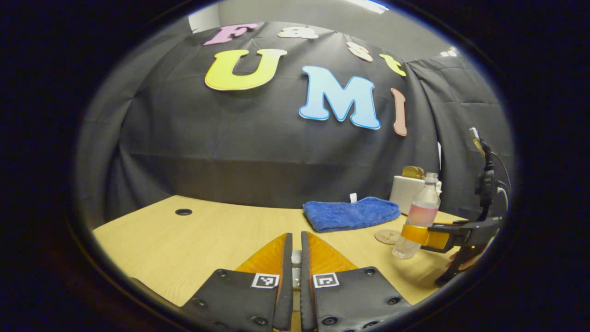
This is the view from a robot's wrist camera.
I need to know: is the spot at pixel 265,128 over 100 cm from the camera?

no

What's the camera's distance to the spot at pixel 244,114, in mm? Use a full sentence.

The spot at pixel 244,114 sits 487 mm from the camera.

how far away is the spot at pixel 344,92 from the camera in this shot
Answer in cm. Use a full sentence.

Looking through the camera, the spot at pixel 344,92 is about 53.7 cm away.

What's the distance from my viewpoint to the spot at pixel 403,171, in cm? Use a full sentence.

In camera coordinates, the spot at pixel 403,171 has a depth of 51.7 cm.

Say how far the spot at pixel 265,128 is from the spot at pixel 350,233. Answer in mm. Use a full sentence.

A straight line from the spot at pixel 265,128 to the spot at pixel 350,233 would be 479 mm long.

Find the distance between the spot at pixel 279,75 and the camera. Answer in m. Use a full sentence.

Along the camera's viewing axis, the spot at pixel 279,75 is 0.496 m out.

